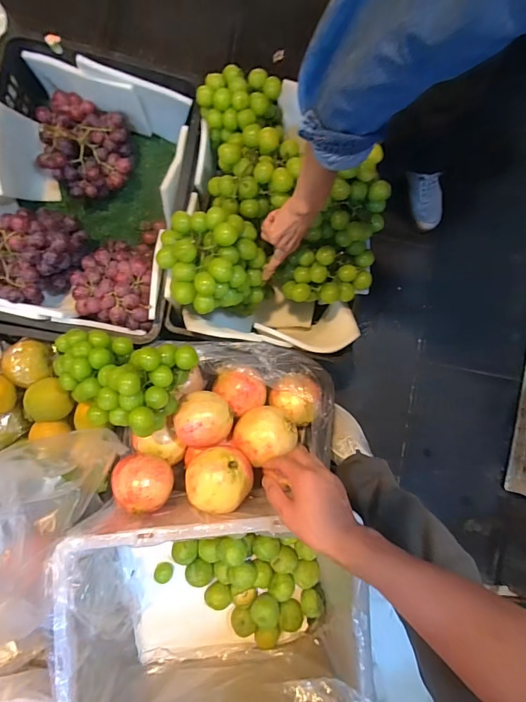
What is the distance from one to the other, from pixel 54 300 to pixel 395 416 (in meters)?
0.82

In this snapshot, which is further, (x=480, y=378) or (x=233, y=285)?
(x=480, y=378)

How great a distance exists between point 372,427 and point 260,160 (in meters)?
0.69

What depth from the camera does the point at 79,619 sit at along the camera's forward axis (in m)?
0.48

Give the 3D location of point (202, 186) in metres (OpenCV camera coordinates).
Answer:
(-0.105, -0.289, 0.687)

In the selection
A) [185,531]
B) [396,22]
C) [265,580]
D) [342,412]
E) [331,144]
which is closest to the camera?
[396,22]

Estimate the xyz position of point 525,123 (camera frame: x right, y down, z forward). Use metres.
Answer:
(0.746, -0.647, 1.115)

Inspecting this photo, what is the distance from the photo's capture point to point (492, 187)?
1.10 m

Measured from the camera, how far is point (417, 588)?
0.38m

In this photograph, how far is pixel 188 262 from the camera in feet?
1.89

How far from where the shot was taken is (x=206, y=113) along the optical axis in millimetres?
668

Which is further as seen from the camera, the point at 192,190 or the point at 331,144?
the point at 192,190

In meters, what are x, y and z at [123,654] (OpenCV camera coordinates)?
(-0.224, 0.489, 0.631)

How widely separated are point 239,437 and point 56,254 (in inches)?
15.63

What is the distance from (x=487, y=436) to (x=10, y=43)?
1.31 meters

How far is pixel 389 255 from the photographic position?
3.357ft

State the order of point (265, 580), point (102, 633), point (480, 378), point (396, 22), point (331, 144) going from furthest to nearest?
point (480, 378) → point (265, 580) → point (102, 633) → point (331, 144) → point (396, 22)

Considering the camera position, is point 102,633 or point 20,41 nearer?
point 102,633

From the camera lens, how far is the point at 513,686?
31.5 cm

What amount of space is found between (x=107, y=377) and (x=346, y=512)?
346 mm

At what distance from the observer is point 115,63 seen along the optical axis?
669 millimetres

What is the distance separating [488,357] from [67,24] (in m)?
1.34

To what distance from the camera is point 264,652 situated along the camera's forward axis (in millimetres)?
604
